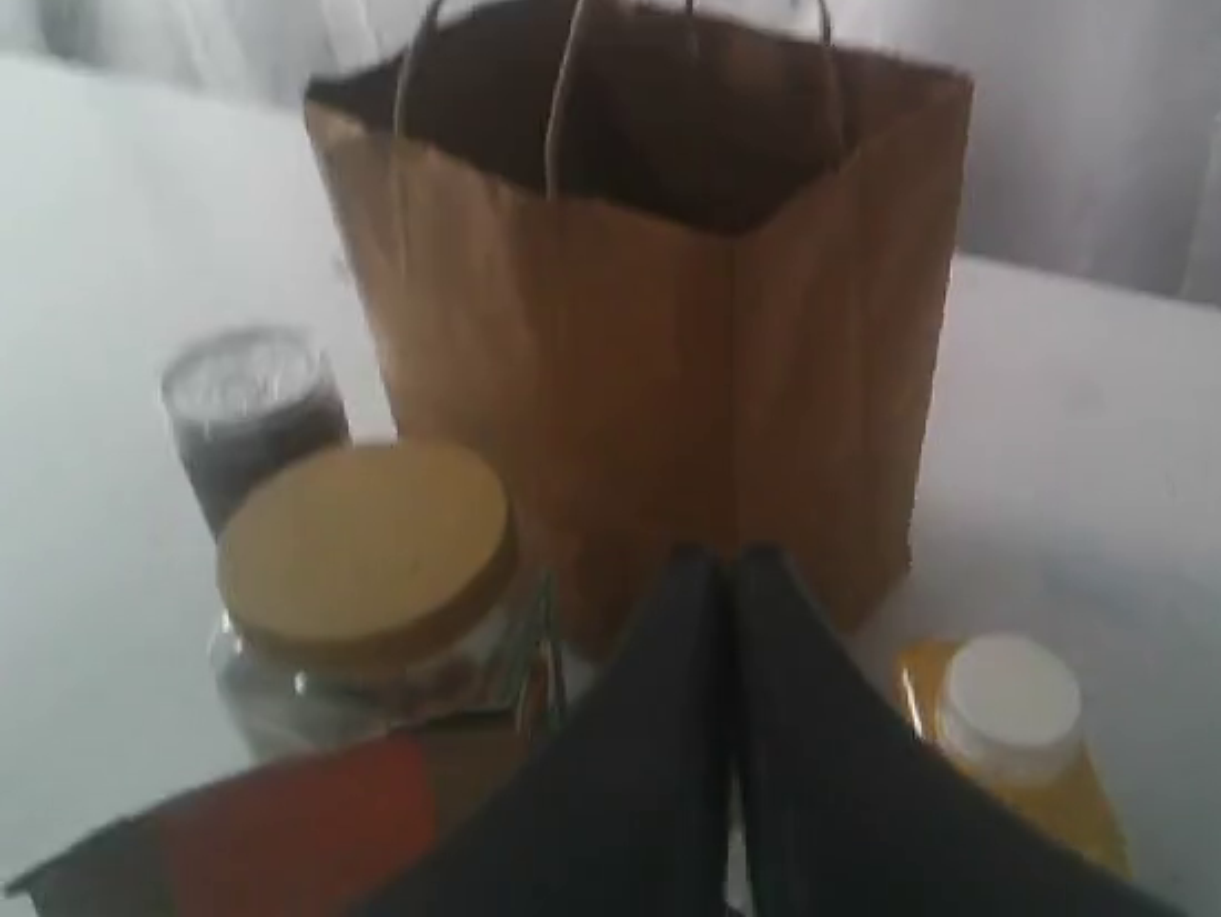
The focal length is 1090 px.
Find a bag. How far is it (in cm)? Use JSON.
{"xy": [649, 234], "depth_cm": 32.2}
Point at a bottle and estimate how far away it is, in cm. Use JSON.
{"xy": [993, 700], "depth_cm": 30.7}
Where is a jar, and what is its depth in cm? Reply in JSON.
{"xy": [254, 405], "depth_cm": 47.3}
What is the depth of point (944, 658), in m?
0.344
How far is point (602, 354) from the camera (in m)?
0.359
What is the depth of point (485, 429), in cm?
42.1
